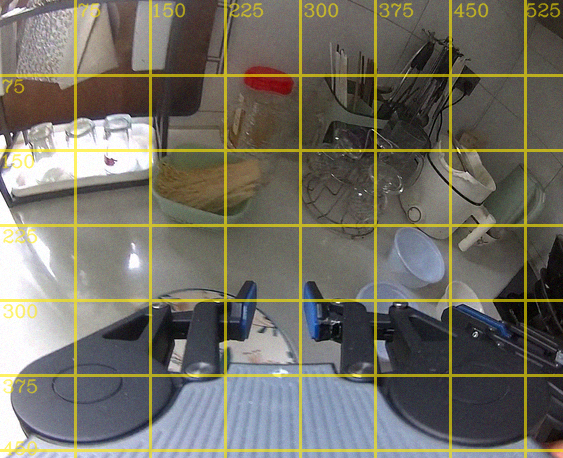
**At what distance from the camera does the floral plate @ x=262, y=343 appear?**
~279 mm.

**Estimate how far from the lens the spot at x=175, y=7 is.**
~219 mm.

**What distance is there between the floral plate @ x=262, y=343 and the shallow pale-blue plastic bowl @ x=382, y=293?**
~197 mm.

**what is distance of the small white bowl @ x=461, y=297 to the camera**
~439 mm.

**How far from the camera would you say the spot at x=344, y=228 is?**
~490 mm.

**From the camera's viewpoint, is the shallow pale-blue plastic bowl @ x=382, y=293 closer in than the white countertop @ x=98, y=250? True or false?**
False.

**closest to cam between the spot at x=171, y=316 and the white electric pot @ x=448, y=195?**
The spot at x=171, y=316.

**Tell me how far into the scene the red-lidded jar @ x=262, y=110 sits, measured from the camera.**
~404 mm.

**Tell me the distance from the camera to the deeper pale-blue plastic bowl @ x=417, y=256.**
~496 mm.

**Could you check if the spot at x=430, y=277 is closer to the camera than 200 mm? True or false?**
False.

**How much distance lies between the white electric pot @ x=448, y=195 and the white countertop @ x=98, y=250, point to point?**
~621 mm.

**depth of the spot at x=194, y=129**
~544 mm.

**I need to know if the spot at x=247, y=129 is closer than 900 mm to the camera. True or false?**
True.

